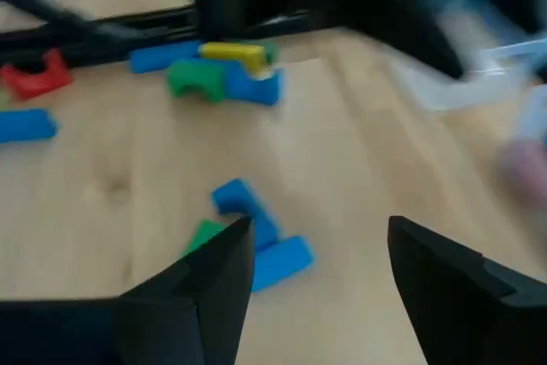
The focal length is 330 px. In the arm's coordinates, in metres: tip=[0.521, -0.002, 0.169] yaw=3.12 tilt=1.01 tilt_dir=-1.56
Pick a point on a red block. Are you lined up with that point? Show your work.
Red block: pixel (28, 85)
Where the gripper would land, going straight down: (310, 342)
Error right in the image ≈ -0.317 m
Error up in the image ≈ 0.261 m
Image right, in the arm's axes = (cos(yaw), sin(yaw)) = (cos(3.12), sin(3.12)) = (-1.000, 0.022)
Image up, in the arm's axes = (-sin(yaw), cos(yaw)) = (-0.022, -1.000)
Move = error right × image right + error up × image up = -0.317 × (-1.000, 0.022) + 0.261 × (-0.022, -1.000) = (0.311, -0.268) m
New position = tip + move = (0.521, -0.002) + (0.311, -0.268) = (0.832, -0.270) m
Length of the move = √(0.311² + (-0.268)²) = 0.411 m
Lined up (within 0.02 m)? 0.411 ≥ 0.02, so no
